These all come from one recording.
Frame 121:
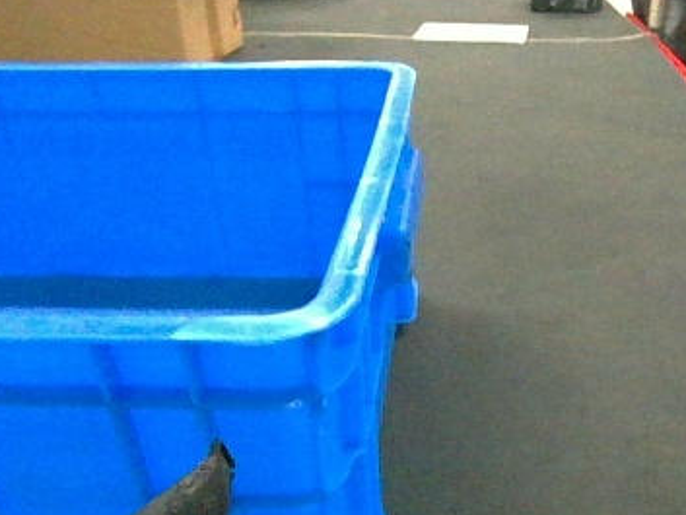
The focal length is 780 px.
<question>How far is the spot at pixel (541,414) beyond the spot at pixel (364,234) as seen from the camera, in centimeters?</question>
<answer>~15.6 centimeters</answer>
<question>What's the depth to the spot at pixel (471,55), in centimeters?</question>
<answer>~131.1 centimeters</answer>
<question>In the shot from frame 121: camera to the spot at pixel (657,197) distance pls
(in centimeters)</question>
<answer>~75.3 centimeters</answer>
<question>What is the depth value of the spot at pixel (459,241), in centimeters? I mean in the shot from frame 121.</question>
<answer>~68.1 centimeters</answer>
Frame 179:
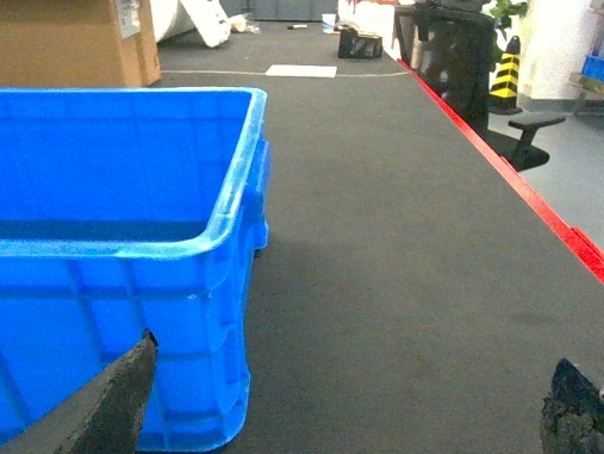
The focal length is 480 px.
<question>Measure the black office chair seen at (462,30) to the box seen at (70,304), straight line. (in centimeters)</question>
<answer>~159.3 centimeters</answer>
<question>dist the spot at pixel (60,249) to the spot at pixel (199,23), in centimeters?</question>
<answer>~174.5 centimeters</answer>
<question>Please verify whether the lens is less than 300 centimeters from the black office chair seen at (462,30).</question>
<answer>Yes</answer>
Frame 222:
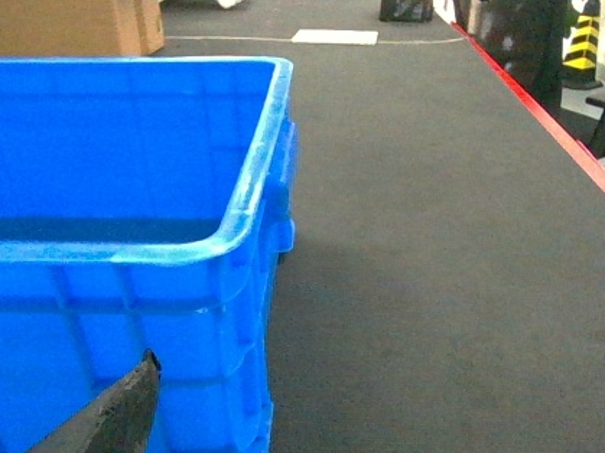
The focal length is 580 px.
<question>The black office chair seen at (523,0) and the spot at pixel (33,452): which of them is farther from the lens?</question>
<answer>The black office chair seen at (523,0)</answer>
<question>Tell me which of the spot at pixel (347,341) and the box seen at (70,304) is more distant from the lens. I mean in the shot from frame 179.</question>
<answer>The spot at pixel (347,341)</answer>
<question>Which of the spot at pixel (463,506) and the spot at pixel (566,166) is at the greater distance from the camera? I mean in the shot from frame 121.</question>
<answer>The spot at pixel (566,166)</answer>
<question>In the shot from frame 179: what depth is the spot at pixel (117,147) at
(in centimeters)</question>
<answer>~52.5 centimeters</answer>
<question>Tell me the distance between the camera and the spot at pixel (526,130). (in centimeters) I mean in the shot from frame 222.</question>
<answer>~86.6 centimeters</answer>
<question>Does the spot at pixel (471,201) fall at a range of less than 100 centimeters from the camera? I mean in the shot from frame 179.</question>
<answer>Yes</answer>
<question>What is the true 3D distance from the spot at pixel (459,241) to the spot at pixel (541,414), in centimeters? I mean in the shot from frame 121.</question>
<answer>~25.6 centimeters</answer>
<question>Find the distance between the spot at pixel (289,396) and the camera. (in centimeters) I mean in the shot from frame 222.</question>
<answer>~38.7 centimeters</answer>
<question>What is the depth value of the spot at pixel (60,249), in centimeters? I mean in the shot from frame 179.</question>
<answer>~22.8 centimeters</answer>
